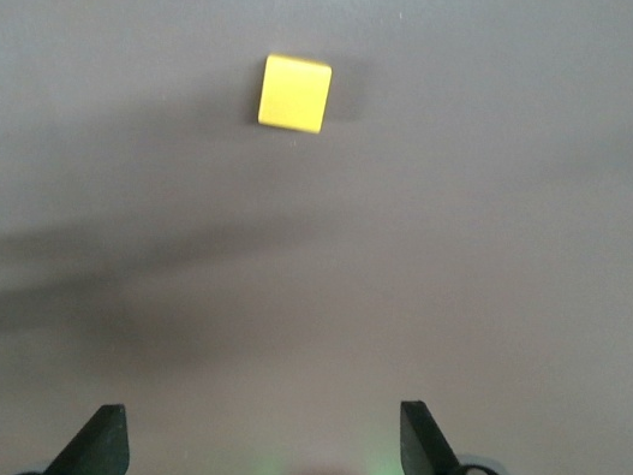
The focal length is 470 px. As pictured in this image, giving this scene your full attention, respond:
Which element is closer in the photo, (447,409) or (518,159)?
(518,159)

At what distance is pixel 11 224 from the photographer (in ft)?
1.437

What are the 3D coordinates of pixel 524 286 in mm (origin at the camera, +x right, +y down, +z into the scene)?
(217, 52, 495)

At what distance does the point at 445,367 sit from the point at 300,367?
0.165 meters

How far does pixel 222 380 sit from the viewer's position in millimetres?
529

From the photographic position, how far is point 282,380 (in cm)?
53.3

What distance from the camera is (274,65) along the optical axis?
359 millimetres

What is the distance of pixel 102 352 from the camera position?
19.93 inches

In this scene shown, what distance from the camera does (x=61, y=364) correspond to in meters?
0.511

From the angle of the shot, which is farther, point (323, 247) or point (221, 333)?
point (221, 333)

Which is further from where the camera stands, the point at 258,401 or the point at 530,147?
the point at 258,401

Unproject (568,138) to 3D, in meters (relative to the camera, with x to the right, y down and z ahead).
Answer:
(0.229, -0.089, 0.431)

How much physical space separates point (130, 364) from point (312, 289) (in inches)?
8.96

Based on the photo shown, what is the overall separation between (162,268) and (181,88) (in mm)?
180

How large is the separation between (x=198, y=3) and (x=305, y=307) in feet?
0.991

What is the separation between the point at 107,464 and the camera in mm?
130

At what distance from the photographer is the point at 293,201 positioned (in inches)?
17.45

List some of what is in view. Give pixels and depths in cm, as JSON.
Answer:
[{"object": "block", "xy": [294, 93], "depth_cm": 36.8}]
